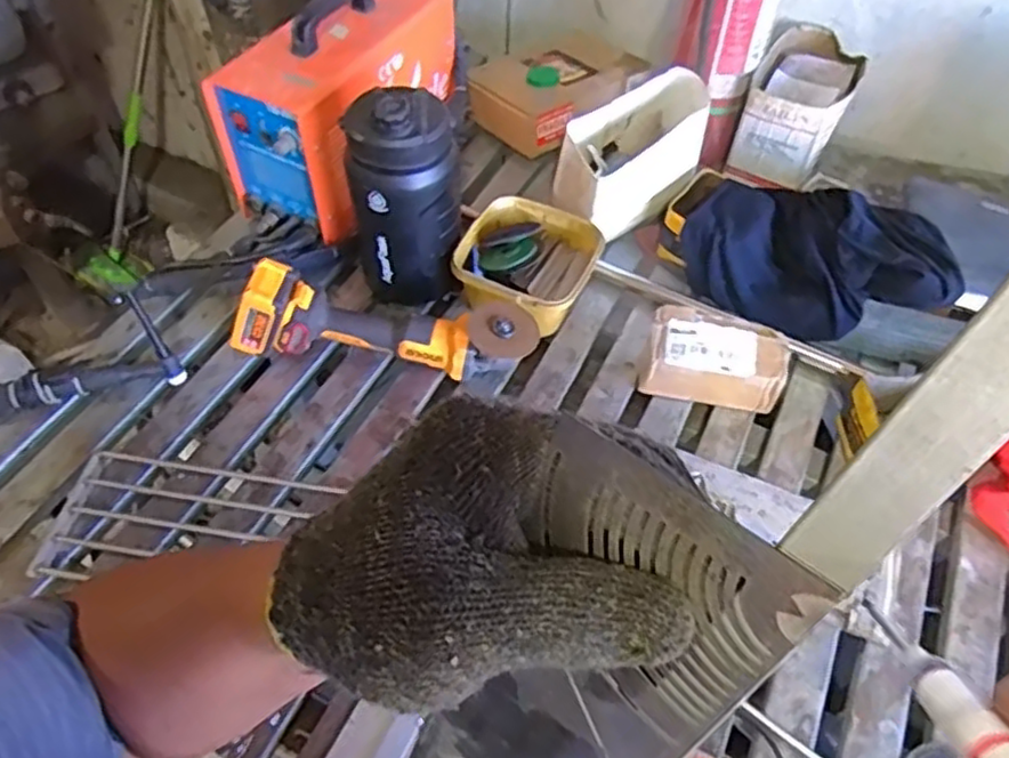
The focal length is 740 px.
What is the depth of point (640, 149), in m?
1.016
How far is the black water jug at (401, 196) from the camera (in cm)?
96.2
